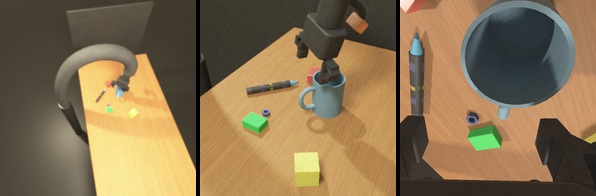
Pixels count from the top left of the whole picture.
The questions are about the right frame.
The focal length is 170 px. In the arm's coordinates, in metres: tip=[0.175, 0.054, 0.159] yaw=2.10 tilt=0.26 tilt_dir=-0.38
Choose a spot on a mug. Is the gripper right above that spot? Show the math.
Mug: at (518, 51)
Where the gripper would land: (502, 61)
Gap right in the image ≈ 0.015 m
Gap up in the image ≈ 0.014 m
Image right, in the arm's axes = (cos(yaw), sin(yaw)) = (cos(2.10), sin(2.10)) = (-0.505, 0.863)
Image up, in the arm's axes = (-sin(yaw), cos(yaw)) = (-0.863, -0.505)
Move = gap right * image right + gap up * image up = 0.015 * (-0.505, 0.863) + 0.014 * (-0.863, -0.505) = (-0.020, 0.006) m
Target = tip + move = (0.175, 0.054) + (-0.020, 0.006) = (0.155, 0.060) m
Distance to move = sqrt((-0.020)^2 + 0.006^2) = 0.021 m
Lined up (within 0.02 m)? 0.021 >= 0.02, so no
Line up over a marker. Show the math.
Marker: at (416, 77)
Where the gripper would land: (502, 61)
Gap right in the image ≈ -0.104 m
Gap up in the image ≈ -0.026 m
Image right, in the arm's axes = (cos(yaw), sin(yaw)) = (cos(2.10), sin(2.10)) = (-0.505, 0.863)
Image up, in the arm's axes = (-sin(yaw), cos(yaw)) = (-0.863, -0.505)
Move = gap right * image right + gap up * image up = -0.104 * (-0.505, 0.863) + (-0.026) * (-0.863, -0.505) = (0.075, -0.077) m
Target = tip + move = (0.175, 0.054) + (0.075, -0.077) = (0.250, -0.023) m
Distance to move = sqrt(0.075^2 + (-0.077)^2) = 0.107 m
Lined up before the move (within 0.02 m)? 0.107 >= 0.02, so no
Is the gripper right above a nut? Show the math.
Nut: at (472, 120)
Where the gripper would land: (502, 61)
Gap right in the image ≈ -0.038 m
Gap up in the image ≈ -0.097 m
Image right, in the arm's axes = (cos(yaw), sin(yaw)) = (cos(2.10), sin(2.10)) = (-0.505, 0.863)
Image up, in the arm's axes = (-sin(yaw), cos(yaw)) = (-0.863, -0.505)
Move = gap right * image right + gap up * image up = -0.038 * (-0.505, 0.863) + (-0.097) * (-0.863, -0.505) = (0.103, 0.016) m
Target = tip + move = (0.175, 0.054) + (0.103, 0.016) = (0.278, 0.070) m
Distance to move = sqrt(0.103^2 + 0.016^2) = 0.104 m
Lined up (within 0.02 m)? 0.104 >= 0.02, so no
